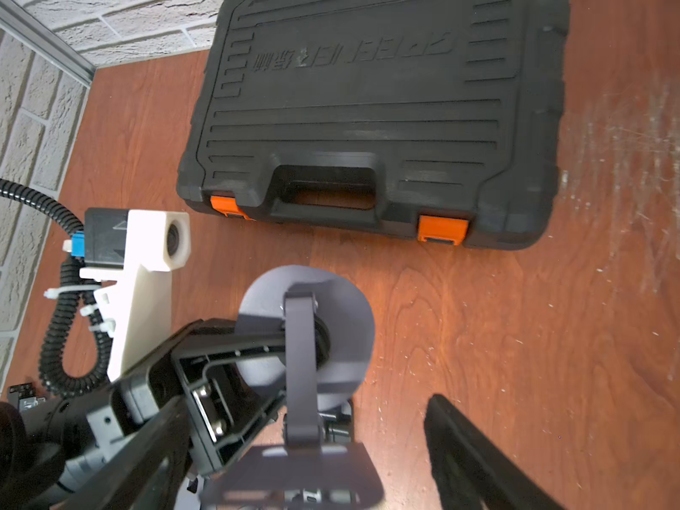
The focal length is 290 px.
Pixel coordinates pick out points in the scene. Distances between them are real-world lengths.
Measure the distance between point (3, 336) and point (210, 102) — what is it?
59.2 cm

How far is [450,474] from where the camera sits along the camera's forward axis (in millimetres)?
87

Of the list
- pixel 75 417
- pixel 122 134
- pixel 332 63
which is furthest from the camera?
pixel 122 134

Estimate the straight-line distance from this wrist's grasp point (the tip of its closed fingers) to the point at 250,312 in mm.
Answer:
85

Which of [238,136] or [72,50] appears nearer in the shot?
[238,136]

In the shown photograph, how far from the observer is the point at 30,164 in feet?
1.587

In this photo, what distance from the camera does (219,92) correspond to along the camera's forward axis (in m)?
0.308

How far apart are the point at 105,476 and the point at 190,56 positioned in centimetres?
56.8

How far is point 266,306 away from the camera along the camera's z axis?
0.166m

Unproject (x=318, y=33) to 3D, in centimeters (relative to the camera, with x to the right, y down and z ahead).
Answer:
(-2.4, -21.4, 29.3)

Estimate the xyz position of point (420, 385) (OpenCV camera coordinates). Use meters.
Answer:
(0.075, 0.117, 0.288)

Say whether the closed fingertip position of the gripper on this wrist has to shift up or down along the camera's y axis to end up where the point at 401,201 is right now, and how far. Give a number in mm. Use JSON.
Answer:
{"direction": "up", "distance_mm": 91}

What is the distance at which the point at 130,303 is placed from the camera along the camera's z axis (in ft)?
0.472

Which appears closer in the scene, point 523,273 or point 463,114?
point 463,114

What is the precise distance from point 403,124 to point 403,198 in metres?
0.064

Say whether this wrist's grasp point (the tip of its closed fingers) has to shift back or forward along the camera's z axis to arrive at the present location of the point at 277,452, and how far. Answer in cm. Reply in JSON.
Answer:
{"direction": "forward", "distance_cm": 3.2}

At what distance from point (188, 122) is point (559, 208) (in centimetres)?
48.7

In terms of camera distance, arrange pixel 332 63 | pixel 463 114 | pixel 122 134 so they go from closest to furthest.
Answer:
pixel 463 114 < pixel 332 63 < pixel 122 134

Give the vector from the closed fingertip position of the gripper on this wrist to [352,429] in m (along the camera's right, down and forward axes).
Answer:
(0.021, 0.112, 0.195)

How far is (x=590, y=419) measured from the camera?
259 millimetres

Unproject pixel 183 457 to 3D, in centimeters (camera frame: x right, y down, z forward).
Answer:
(-5.1, 6.1, 8.8)

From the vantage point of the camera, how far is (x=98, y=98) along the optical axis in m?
0.486

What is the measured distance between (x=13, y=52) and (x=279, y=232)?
2.006ft

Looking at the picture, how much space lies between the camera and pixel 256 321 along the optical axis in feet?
0.541

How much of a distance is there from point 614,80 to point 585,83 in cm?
2.2

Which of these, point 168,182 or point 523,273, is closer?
point 523,273

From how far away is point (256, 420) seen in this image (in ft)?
0.521
